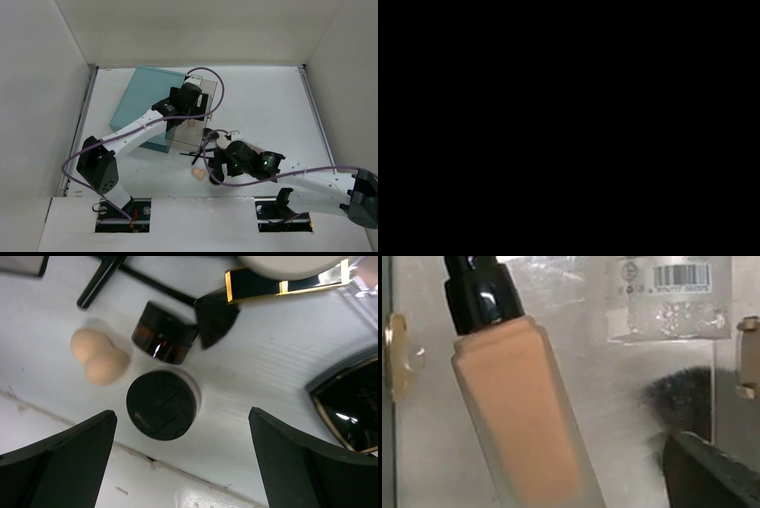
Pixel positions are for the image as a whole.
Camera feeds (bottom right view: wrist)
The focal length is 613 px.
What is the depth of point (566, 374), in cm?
30.9
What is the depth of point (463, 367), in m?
0.19
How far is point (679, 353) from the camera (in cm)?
30.7
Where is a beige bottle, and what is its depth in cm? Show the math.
Pixel: (520, 404)
Edge pixels: (464, 399), (558, 367)
Size in pixels = √((558 − 464)² + (399 − 367)²) = 99 px
Actual size ≈ 3.2 cm
Distance = focal length × actual size / size in pixels = 613 × 3.2 / 99 = 19.8 cm
